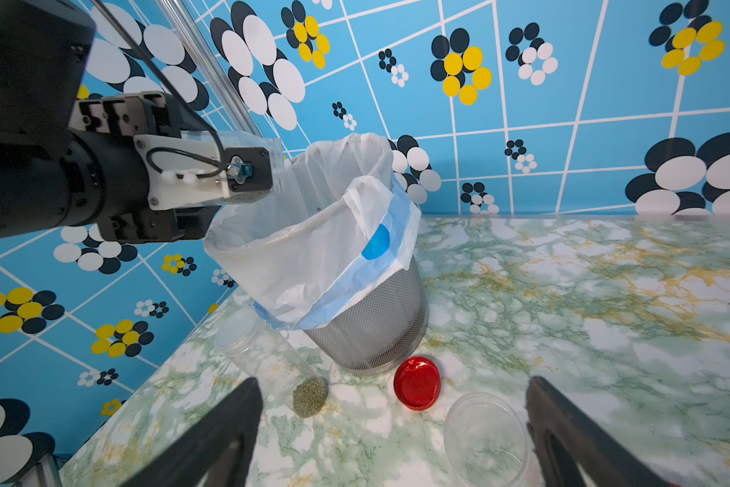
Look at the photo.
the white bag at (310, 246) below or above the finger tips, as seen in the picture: Above
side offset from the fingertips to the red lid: 4 centimetres right
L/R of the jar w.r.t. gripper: Left
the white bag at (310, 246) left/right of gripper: Left
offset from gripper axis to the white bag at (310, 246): 7 centimetres left, 3 centimetres down
